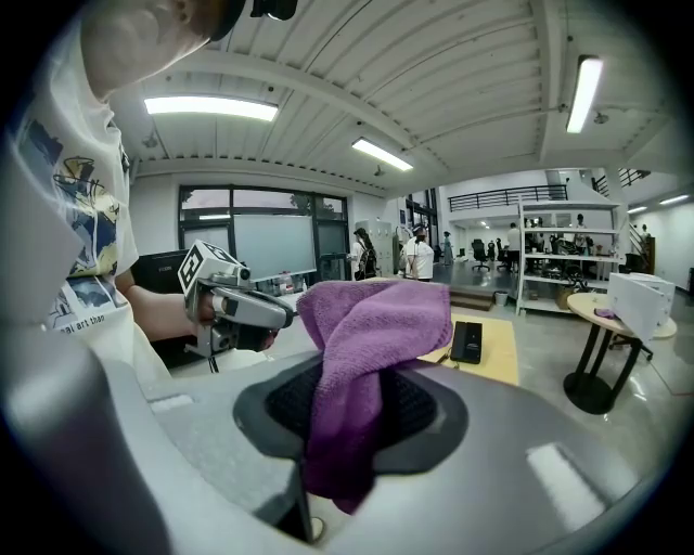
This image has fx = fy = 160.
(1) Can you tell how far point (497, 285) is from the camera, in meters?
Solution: 2.96 m
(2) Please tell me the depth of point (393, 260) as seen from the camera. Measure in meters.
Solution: 4.29 m
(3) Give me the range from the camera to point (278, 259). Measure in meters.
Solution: 3.04 m
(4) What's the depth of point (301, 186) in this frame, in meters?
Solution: 3.06 m
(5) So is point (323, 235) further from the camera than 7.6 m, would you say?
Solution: nope
